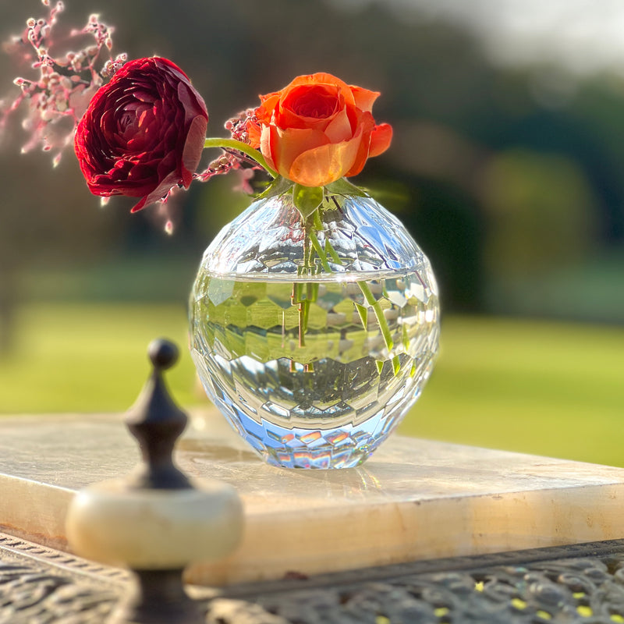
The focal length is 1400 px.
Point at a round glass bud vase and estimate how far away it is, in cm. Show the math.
Location: (314, 328)
Opposite edges: (310, 466), (326, 197)
Span in the image = √((326 − 310)² + (466 − 197)²) = 269 px
True span ≈ 11.1 cm
Distance = focal length × true span / span in the image = 1400 × 11.1 / 269 = 57.8 cm
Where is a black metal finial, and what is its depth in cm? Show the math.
Location: (157, 424)
Opposite edges: (157, 488), (158, 338)
Span in the image = √((158 − 157)² + (488 − 338)²) = 150 px
True span ≈ 4.9 cm
Distance = focal length × true span / span in the image = 1400 × 4.9 / 150 = 45.7 cm
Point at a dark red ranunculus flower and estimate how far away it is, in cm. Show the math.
Location: (141, 132)
Opposite edges: (108, 195), (175, 65)
Span in the image = √((175 − 108)² + (195 − 65)²) = 146 px
True span ≈ 5.7 cm
Distance = focal length × true span / span in the image = 1400 × 5.7 / 146 = 54.7 cm
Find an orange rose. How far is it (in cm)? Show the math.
Location: (319, 129)
Opposite edges: (250, 131), (391, 128)
Span in the image = √((391 − 250)² + (131 − 128)²) = 141 px
True span ≈ 5.6 cm
Distance = focal length × true span / span in the image = 1400 × 5.6 / 141 = 55.6 cm
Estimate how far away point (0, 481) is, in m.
0.566
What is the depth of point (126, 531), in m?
0.439
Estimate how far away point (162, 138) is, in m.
0.539
